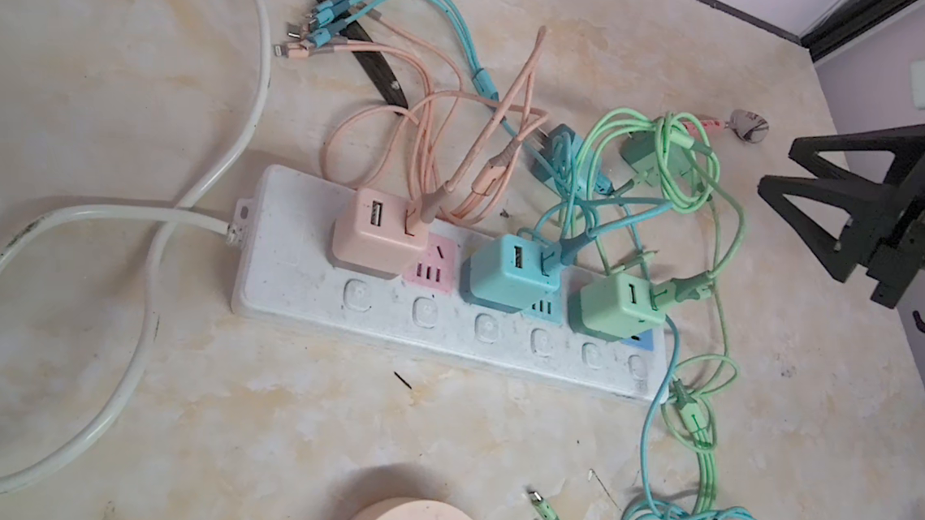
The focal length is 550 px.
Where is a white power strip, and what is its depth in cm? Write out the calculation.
Pixel: (413, 314)
Endpoints: (435, 356), (464, 229)
Apparent size = √((464 - 435)² + (356 - 229)²) = 130 px
Real size ≈ 7.9 cm
Depth = focal length × real size / apparent size = 550 × 7.9 / 130 = 33.4 cm
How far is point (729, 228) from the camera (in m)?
0.539
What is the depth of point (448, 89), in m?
0.416
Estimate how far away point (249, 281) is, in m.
0.272
